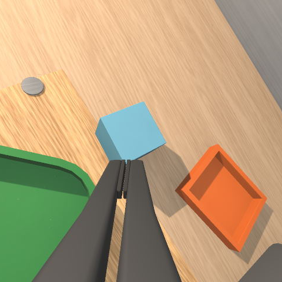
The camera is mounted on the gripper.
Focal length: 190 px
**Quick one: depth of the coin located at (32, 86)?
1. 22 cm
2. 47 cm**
1. 22 cm

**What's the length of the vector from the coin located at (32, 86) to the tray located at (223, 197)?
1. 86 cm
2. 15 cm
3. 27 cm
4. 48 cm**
3. 27 cm

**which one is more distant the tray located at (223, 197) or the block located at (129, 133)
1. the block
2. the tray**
2. the tray

